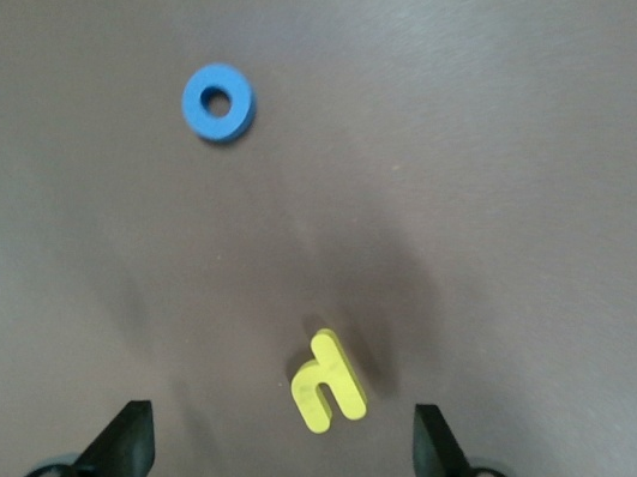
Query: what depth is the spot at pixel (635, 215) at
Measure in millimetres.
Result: roughly 151 millimetres
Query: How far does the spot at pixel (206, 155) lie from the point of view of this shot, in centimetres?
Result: roughly 17.2 centimetres
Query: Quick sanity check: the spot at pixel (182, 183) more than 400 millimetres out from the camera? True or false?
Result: false
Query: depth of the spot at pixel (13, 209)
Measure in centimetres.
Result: roughly 18.7 centimetres
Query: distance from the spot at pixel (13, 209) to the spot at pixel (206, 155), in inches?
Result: roughly 3.4 inches
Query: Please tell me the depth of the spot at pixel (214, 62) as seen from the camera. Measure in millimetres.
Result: roughly 168 millimetres
